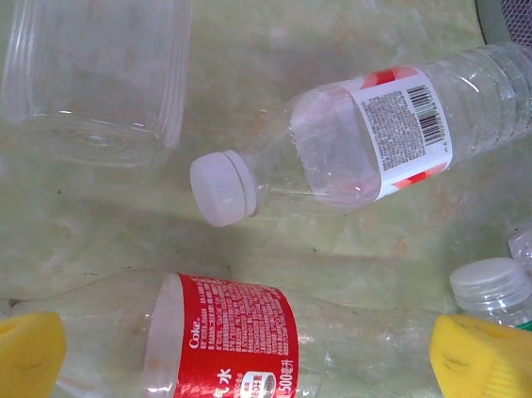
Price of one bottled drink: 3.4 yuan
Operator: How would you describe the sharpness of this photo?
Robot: Somewhat soft and grainy
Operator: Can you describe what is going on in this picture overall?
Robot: Several clear plastic bottles and a clear plastic container lie on a pale greenish, marbled surface. One bottle has a red label and another has a white and red label with a barcode. Two yellow gripper tips show at the lower left and lower right.
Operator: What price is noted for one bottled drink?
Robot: The noted price is 3.4 yuan.
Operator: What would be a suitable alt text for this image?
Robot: Clear plastic bottles and a container on a greenish surface, seen between yellow gripper tips.
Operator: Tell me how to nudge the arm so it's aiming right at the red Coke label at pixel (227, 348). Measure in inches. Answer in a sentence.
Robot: 0.3 inches to the left and 1.5 inches down should do it.
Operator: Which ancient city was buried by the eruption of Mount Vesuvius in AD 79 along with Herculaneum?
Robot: Pompeii
